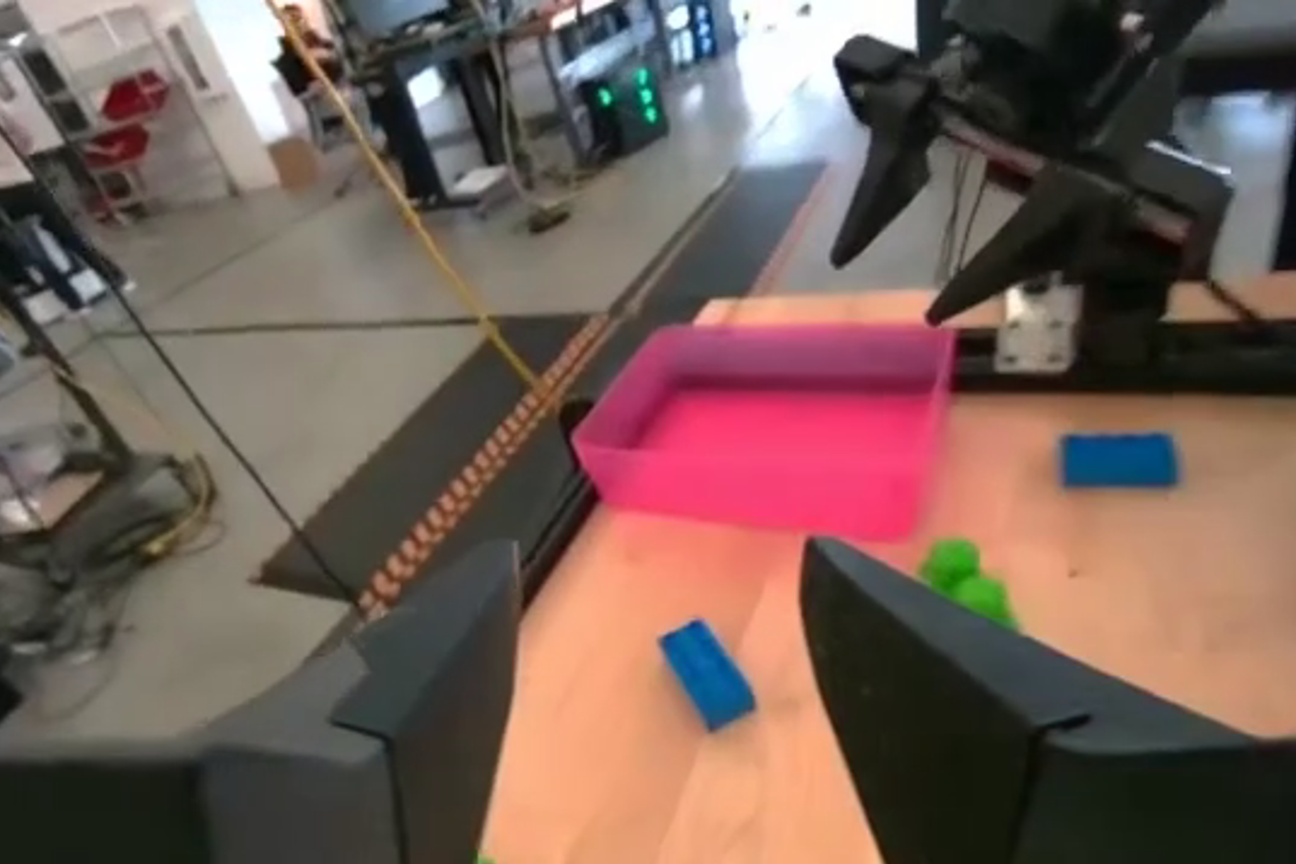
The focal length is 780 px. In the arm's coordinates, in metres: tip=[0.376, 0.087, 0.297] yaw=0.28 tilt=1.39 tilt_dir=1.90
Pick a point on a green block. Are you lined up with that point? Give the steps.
Green block: pixel (949, 565)
Spot straight below the gripper: below the picture
Gap right in the picture ≈ 0.120 m
Gap up in the picture ≈ 0.256 m
Picture right, in the arm's axes = (cos(yaw), sin(yaw)) = (cos(0.28), sin(0.28)) = (0.961, 0.276)
Picture up, in the arm's axes = (-sin(yaw), cos(yaw)) = (-0.276, 0.961)
Move = gap right · picture right + gap up · picture up = 0.120 · (0.961, 0.276) + 0.256 · (-0.276, 0.961) = (0.045, 0.279) m
Target = tip + move = (0.376, 0.087) + (0.045, 0.279) = (0.421, 0.366) m
Distance to move = √(0.045² + 0.279²) = 0.283 m
Lined up (within 0.02 m)? 0.283 ≥ 0.02, so no
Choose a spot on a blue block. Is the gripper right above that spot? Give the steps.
Blue block: pixel (708, 674)
Spot straight below the gripper: below the picture
Gap right in the picture ≈ -0.025 m
Gap up in the picture ≈ 0.233 m
Picture right, in the arm's axes = (cos(yaw), sin(yaw)) = (cos(0.28), sin(0.28)) = (0.961, 0.276)
Picture up, in the arm's axes = (-sin(yaw), cos(yaw)) = (-0.276, 0.961)
Move = gap right · picture right + gap up · picture up = -0.025 · (0.961, 0.276) + 0.233 · (-0.276, 0.961) = (-0.088, 0.217) m
Target = tip + move = (0.376, 0.087) + (-0.088, 0.217) = (0.288, 0.304) m
Distance to move = √((-0.088)² + 0.217²) = 0.234 m
Lined up (within 0.02 m)? 0.234 ≥ 0.02, so no
